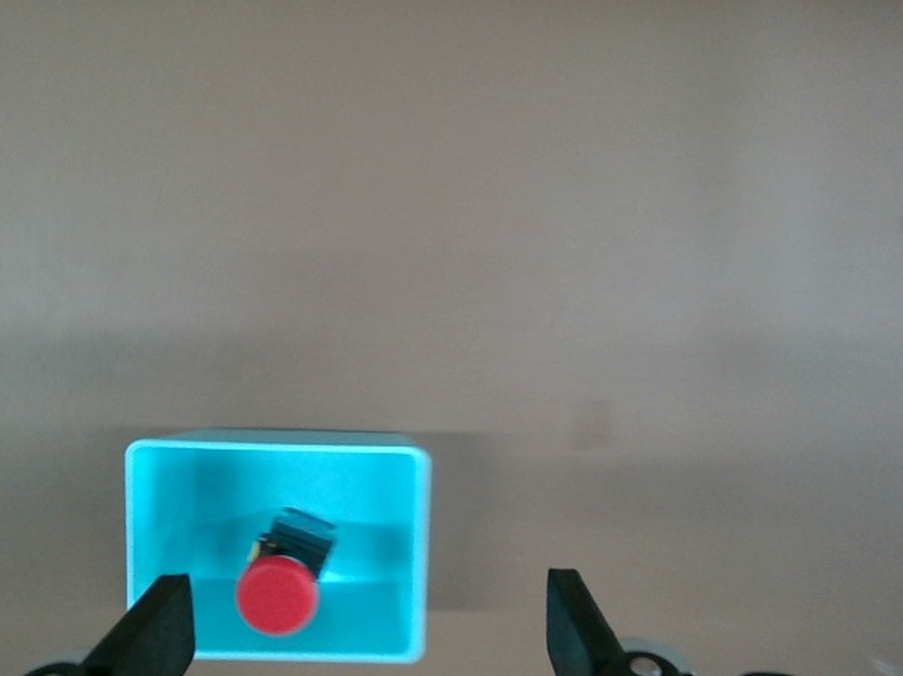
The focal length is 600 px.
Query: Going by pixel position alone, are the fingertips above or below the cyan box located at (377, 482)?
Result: below
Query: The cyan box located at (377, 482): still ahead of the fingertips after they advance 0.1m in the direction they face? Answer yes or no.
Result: yes
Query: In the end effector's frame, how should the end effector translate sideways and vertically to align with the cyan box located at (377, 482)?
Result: 0.010m left, then 0.030m down
